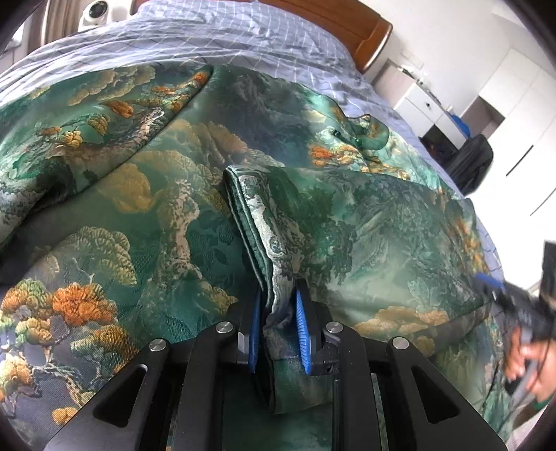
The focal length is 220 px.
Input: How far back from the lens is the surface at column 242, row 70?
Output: approx. 18.6 centimetres
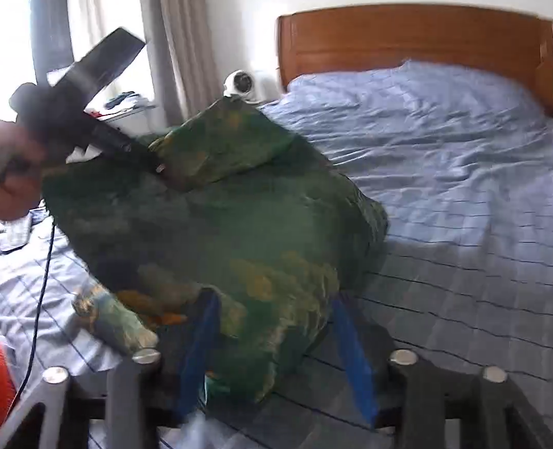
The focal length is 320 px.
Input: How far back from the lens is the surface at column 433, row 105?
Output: approx. 120.8 centimetres
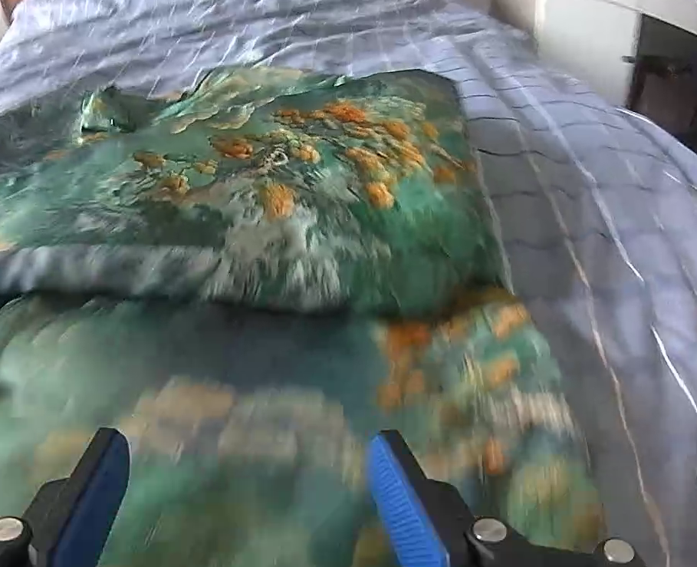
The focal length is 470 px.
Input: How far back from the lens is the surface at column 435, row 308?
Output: approx. 21.6 centimetres
